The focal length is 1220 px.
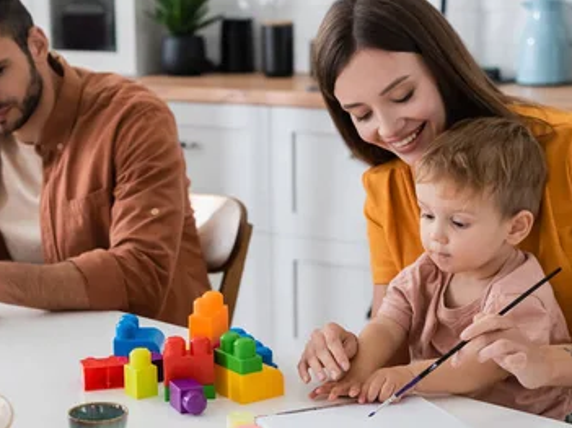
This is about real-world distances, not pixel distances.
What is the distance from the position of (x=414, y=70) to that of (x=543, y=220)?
0.95ft

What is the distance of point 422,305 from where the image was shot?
5.91 feet

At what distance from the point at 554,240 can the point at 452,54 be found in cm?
31

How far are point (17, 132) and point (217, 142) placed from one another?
1412mm

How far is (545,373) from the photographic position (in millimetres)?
1554

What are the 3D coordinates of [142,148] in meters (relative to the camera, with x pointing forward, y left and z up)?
(2.30, 0.27, 0.12)

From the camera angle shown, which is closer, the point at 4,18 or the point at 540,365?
the point at 540,365

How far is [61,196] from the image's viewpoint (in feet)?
7.71

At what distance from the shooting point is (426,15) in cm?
180

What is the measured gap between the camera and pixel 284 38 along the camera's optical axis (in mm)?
4104

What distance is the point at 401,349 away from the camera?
5.88ft

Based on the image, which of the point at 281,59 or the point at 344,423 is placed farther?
the point at 281,59

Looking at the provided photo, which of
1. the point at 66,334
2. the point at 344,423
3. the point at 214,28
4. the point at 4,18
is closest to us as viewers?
the point at 344,423

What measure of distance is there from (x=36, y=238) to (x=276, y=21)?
1.92 meters

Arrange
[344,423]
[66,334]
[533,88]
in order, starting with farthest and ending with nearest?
[533,88] → [66,334] → [344,423]

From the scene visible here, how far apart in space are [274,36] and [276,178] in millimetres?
615

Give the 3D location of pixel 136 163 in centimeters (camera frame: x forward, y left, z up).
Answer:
(229, 28, 10)

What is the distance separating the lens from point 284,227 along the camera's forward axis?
3.75 meters

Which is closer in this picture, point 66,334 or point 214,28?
point 66,334

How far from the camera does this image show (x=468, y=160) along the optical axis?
1.66m

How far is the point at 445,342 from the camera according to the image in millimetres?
1746

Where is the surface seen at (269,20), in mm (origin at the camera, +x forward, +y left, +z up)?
(4280, 57, 682)

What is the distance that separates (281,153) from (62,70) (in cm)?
136
